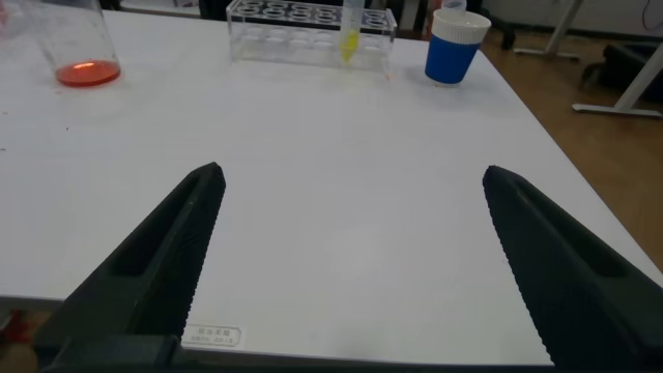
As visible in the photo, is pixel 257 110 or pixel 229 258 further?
pixel 257 110

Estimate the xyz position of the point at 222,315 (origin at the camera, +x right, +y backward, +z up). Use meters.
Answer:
(-0.071, -0.221, -0.083)

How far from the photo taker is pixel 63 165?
312 millimetres

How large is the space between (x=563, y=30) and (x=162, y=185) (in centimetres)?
327.3

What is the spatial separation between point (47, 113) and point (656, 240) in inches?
74.67

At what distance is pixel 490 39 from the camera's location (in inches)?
114.80

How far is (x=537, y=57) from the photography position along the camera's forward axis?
8.892ft

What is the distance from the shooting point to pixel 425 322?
0.752ft

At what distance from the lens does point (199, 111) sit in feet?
1.306

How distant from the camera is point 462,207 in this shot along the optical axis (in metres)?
0.316

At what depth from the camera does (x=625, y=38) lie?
3.328 m

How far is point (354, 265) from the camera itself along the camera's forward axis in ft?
0.848

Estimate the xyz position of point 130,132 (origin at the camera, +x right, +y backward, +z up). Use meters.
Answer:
(-0.214, -0.358, 0.062)

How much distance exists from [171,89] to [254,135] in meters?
0.149

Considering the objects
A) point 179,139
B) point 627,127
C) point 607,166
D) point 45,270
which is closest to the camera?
point 45,270

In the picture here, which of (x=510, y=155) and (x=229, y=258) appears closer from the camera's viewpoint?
(x=229, y=258)

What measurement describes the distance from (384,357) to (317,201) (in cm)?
14.2

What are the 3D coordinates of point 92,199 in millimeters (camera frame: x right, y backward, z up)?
(-202, -285, -8)

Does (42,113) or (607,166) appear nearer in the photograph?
(42,113)

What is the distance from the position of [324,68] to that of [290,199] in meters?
0.281

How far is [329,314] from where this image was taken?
22.8 centimetres

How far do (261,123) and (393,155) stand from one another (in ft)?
0.509

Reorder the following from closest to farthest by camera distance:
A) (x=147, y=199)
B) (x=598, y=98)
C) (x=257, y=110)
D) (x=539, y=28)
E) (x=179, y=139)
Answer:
(x=147, y=199) → (x=179, y=139) → (x=257, y=110) → (x=598, y=98) → (x=539, y=28)
